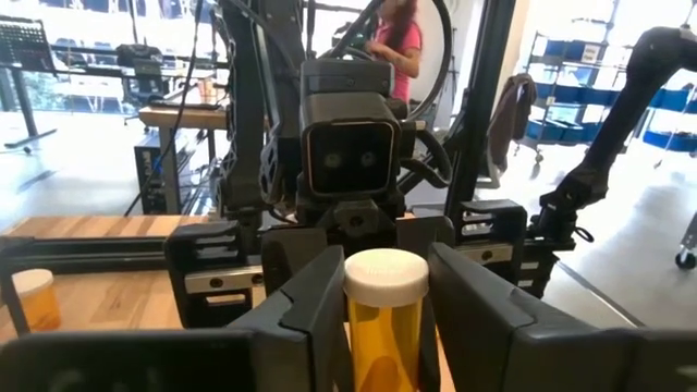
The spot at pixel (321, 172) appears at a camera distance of 0.18 metres.
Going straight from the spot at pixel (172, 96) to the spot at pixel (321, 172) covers 2.19 metres.
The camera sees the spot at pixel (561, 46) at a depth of 3.65 metres.
